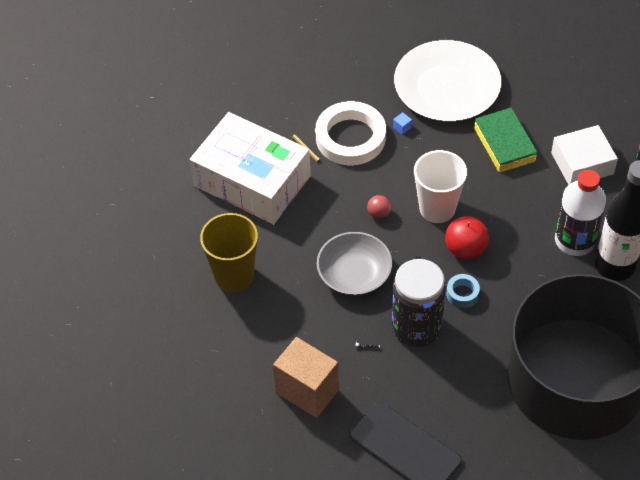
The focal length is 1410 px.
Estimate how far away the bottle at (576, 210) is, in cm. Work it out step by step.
Actual size ≈ 5.9 cm
Edge pixels: (561, 207), (601, 217)
Size in the image = √((601 − 561)² + (217 − 207)²) = 41 px
Depth = focal length × actual size ÷ size in the image = 1410 × 5.9 ÷ 41 = 202.9 cm
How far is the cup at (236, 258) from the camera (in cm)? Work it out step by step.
Actual size ≈ 11.3 cm
Edge pixels: (220, 215), (247, 285)
Size in the image = √((247 − 220)² + (285 − 215)²) = 75 px
Depth = focal length × actual size ÷ size in the image = 1410 × 11.3 ÷ 75 = 212.4 cm
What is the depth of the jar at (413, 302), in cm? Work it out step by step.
Actual size ≈ 6.9 cm
Edge pixels: (393, 301), (443, 304)
Size in the image = √((443 − 393)² + (304 − 301)²) = 50 px
Depth = focal length × actual size ÷ size in the image = 1410 × 6.9 ÷ 50 = 194.6 cm
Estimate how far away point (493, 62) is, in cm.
230.2
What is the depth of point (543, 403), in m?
1.887
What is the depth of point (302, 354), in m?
1.928
